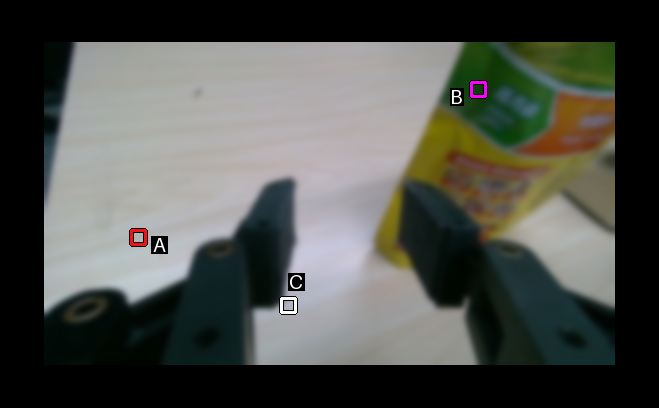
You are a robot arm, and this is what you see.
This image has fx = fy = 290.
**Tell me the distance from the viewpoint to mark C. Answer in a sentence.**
It's about 17.4 centimeters away.

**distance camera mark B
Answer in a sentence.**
It's about 11.1 centimeters away.

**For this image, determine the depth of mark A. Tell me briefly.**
18.6 centimeters or so.

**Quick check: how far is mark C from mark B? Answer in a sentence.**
The distance is about 14.6 centimeters.

